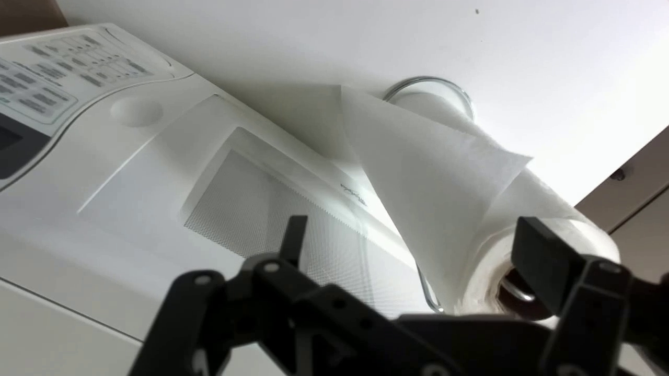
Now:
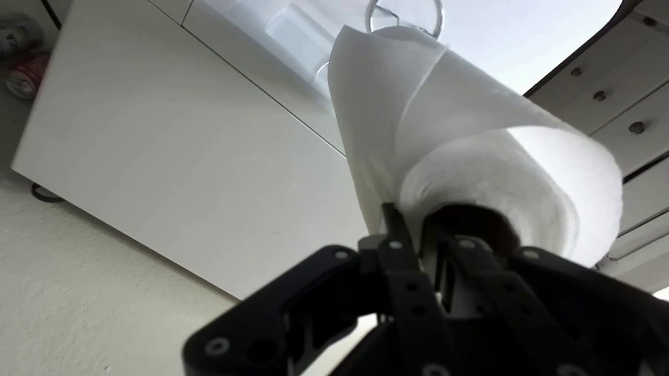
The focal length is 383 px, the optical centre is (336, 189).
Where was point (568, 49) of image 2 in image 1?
[625, 154]
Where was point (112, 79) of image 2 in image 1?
out of view
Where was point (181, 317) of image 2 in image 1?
out of view
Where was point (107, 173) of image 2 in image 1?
out of view
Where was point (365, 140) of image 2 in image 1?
moved
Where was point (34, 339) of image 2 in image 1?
out of view
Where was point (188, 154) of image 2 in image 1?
out of view
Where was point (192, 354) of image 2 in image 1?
on the gripper
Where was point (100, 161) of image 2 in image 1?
out of view
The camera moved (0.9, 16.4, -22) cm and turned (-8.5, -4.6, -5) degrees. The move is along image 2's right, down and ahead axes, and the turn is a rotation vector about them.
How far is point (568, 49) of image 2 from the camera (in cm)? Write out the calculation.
Same point in image 1: (625, 154)
Lens distortion: small
With the camera's turn undone = (625, 154) rotated by (8.5, 4.6, 5) degrees = (688, 120)
Shift in x = 688 - 568 = 120 px
Pixels from centre = 688 - 336 = 352 px
Depth = (focal length * move right - pixels from centre * move ahead) / shift = (383 * 0.9 - 352 * (-22)) / 120 = (344.7 - (-7744)) / 120 = 8088.7 / 120 = 67.4 cm
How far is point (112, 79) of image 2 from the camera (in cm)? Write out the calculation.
Same point in image 1: out of view, so can't triangulate
Depth ~ 44.8 cm
